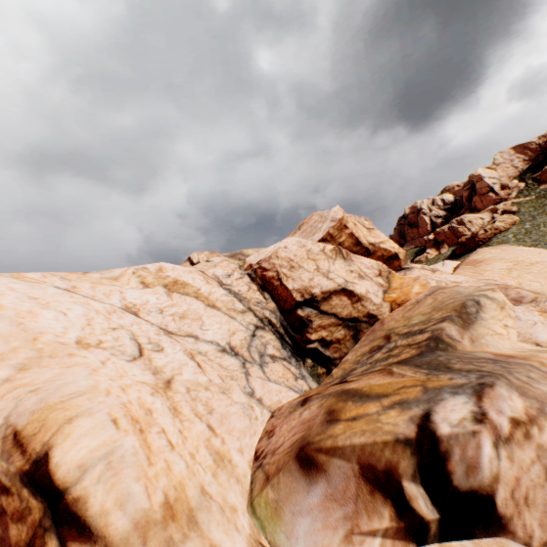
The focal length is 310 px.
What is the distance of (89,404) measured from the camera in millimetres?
6300

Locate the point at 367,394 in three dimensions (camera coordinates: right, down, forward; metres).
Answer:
(2.21, 2.88, 7.36)

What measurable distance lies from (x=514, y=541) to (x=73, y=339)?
34.4 feet

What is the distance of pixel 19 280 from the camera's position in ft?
34.5

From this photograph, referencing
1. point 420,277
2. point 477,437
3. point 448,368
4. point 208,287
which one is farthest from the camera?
point 420,277

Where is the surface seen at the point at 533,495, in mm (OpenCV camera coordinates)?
(4223, 3626, 5096)

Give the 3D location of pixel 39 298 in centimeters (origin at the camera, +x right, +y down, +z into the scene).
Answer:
(-731, 82, 946)

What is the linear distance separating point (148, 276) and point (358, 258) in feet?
41.3

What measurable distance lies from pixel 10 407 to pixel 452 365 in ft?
31.4

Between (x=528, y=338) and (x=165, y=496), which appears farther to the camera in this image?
(x=528, y=338)

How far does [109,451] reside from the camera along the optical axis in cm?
535

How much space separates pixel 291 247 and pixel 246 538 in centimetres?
1547

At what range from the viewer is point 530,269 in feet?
68.7

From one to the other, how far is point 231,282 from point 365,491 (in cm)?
1375

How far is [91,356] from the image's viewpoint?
26.9 feet

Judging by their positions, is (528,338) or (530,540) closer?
(530,540)

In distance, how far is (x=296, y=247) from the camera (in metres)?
19.4

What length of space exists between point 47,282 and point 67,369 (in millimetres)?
5758

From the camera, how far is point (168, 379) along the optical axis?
31.6ft

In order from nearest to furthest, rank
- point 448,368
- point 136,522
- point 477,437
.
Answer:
point 136,522
point 477,437
point 448,368

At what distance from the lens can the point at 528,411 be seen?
546cm

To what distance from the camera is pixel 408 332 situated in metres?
11.5

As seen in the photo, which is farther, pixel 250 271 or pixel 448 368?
pixel 250 271
